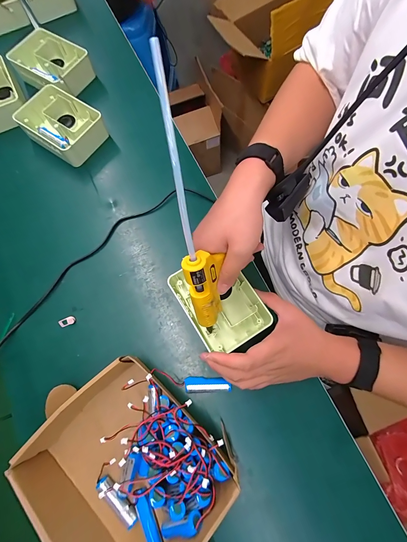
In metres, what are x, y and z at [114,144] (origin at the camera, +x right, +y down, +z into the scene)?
(-0.185, -0.264, 0.542)

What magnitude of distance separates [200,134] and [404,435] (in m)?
1.225

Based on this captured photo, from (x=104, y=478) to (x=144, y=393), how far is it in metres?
0.113

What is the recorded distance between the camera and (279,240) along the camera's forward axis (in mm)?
469

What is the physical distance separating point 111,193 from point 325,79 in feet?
1.268

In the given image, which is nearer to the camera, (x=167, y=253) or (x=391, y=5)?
(x=391, y=5)

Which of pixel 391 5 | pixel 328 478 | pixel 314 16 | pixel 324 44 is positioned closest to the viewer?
pixel 391 5

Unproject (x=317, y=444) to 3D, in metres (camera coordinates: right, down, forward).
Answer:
(0.168, 0.255, 0.381)

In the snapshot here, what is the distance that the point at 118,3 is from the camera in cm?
94.6

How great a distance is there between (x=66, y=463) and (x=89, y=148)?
53.4 cm

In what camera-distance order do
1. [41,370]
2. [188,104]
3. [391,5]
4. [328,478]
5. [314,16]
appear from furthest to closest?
[188,104], [314,16], [41,370], [328,478], [391,5]

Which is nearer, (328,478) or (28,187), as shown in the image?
(328,478)

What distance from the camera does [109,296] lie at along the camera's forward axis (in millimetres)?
435

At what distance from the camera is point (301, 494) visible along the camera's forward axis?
0.350 m

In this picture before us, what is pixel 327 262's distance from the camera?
1.212 ft

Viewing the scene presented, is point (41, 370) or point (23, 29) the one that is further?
point (23, 29)

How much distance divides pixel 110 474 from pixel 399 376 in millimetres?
407

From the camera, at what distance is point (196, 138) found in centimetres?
107.9

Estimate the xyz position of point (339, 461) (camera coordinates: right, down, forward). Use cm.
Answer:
(19.0, 26.6, 36.3)

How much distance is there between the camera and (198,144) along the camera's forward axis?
1.092 metres

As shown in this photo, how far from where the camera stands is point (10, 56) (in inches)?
21.01

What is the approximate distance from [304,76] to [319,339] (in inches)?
14.30

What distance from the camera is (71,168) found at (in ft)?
1.662
